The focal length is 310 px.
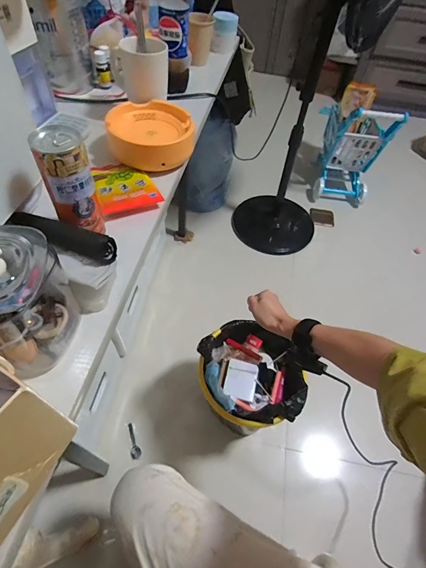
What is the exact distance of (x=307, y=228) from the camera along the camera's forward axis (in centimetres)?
150.3

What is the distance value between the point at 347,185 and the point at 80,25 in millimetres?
1350

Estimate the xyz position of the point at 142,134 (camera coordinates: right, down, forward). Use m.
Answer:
(-0.111, -0.234, 0.491)

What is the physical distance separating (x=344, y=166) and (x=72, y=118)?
1.32 m

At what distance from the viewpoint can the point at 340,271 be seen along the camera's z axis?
60.99 inches

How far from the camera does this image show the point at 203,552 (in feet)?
1.41

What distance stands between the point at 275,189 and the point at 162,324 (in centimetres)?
74.6

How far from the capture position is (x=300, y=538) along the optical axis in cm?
82.3

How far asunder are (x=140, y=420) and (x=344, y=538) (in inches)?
24.86

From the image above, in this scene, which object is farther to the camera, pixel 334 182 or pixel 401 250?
pixel 334 182

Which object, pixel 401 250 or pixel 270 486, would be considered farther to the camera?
pixel 401 250

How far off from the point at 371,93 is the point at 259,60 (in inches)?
46.90

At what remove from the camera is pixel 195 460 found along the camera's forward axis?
915 millimetres

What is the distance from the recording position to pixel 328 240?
1559 mm

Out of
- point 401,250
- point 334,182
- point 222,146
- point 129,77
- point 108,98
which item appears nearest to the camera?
point 129,77

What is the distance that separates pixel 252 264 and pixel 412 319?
773 millimetres

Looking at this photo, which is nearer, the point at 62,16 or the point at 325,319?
the point at 62,16

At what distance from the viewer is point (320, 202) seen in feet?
5.10

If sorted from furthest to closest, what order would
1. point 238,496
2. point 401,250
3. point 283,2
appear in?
point 283,2 → point 401,250 → point 238,496

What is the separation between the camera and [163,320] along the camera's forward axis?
1168 mm

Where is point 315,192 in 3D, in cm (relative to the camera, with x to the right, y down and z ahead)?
(50.7, -45.3, 155.1)

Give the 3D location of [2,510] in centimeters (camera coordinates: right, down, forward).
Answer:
(-14.4, 15.5, 21.4)

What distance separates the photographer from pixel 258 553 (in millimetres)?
448
